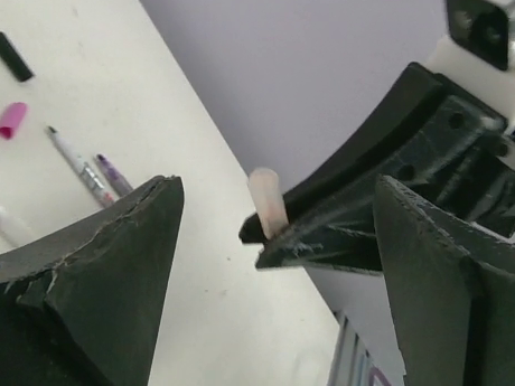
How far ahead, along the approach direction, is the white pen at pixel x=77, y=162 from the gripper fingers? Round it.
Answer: 5 inches
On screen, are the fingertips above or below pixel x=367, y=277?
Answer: above
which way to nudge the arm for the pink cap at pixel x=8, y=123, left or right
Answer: left
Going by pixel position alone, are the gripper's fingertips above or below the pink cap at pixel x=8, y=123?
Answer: below
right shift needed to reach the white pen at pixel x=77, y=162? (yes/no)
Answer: no
